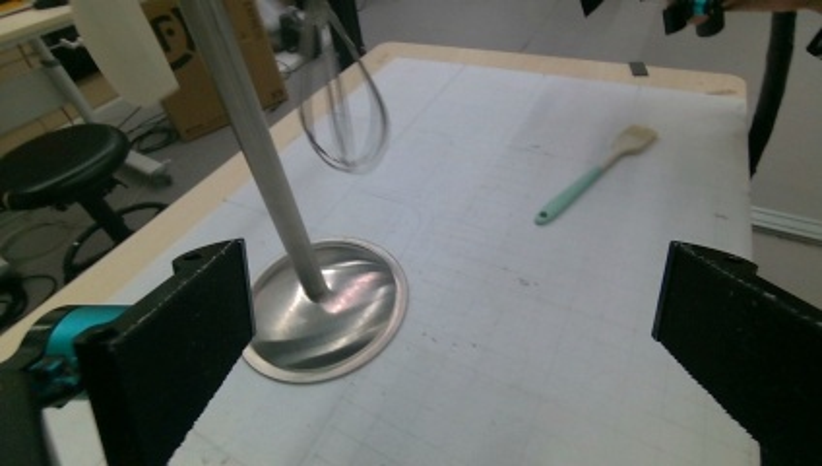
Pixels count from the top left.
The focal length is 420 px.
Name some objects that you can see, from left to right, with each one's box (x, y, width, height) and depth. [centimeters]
black round stool: [0, 124, 132, 159], 96.8 cm
brown cardboard box: [143, 0, 144, 140], 179.0 cm
metal utensil stand: [180, 0, 227, 383], 34.4 cm

